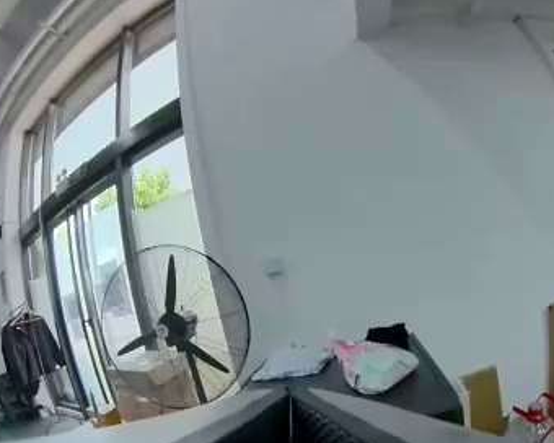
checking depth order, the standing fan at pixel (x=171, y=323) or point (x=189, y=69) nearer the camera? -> The standing fan at pixel (x=171, y=323).
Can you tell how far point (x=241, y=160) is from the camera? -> 1.89 m.
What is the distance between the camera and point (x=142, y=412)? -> 1.60 m.
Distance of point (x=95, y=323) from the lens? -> 2.83 m.
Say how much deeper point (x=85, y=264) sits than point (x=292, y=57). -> 1.15 m.
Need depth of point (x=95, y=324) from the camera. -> 2.83 m.
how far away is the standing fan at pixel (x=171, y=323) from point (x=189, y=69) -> 2.24 m.
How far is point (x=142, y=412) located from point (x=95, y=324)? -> 1.85 m.
